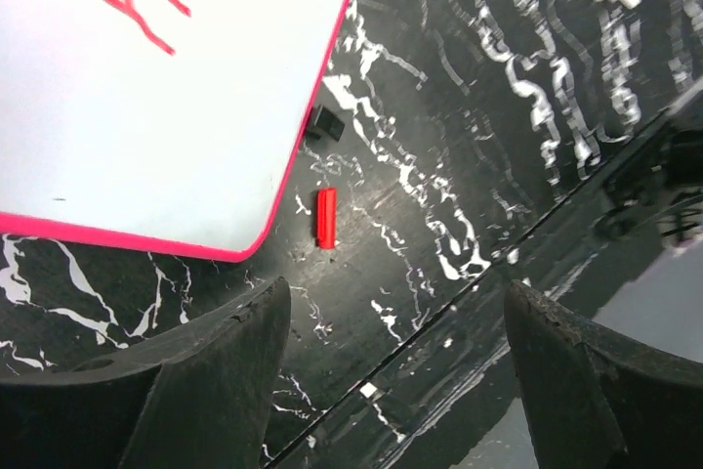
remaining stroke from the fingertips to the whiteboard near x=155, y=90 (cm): 5.3
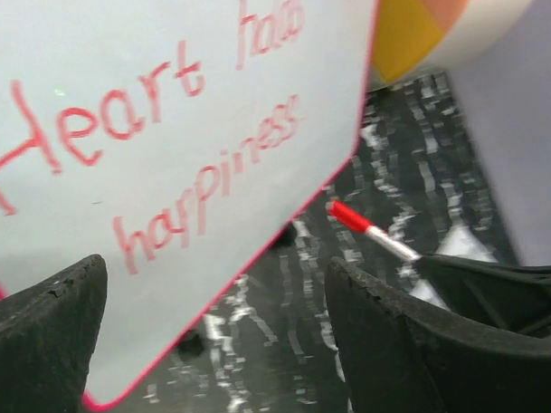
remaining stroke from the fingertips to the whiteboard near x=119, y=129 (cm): 8.7
